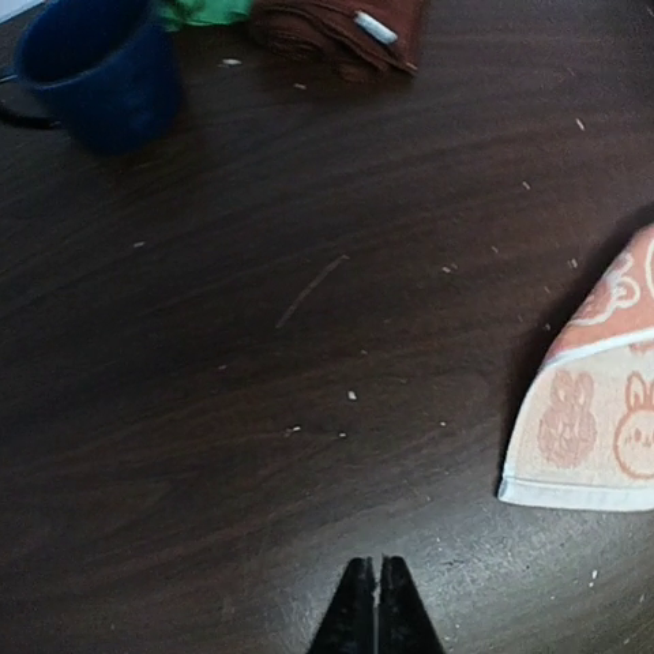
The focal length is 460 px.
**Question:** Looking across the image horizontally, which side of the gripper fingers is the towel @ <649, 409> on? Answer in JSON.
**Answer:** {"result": "right"}

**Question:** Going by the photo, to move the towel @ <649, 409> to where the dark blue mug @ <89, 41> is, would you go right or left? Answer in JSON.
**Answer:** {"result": "left"}

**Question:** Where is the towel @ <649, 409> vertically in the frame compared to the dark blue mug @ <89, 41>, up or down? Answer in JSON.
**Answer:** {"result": "down"}

